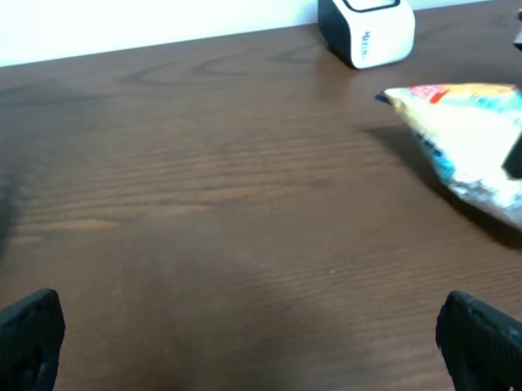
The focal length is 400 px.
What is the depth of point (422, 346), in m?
0.231
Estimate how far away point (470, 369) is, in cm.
8.2
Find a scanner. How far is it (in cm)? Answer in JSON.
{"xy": [366, 14], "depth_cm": 44.7}
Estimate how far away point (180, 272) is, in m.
0.280
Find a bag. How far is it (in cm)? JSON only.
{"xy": [476, 149], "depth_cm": 27.1}
